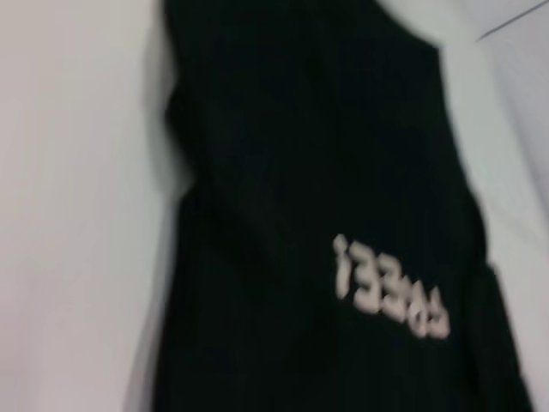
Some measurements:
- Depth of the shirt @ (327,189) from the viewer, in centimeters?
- Roughly 42.0 cm.
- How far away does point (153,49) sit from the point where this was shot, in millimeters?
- Approximately 324 mm.
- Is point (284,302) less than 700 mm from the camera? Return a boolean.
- true
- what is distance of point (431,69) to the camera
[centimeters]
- About 75.0 cm from the camera.
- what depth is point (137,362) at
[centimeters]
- 23.5 cm from the camera.
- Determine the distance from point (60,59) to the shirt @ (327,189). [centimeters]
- That's roughly 22.4 cm.
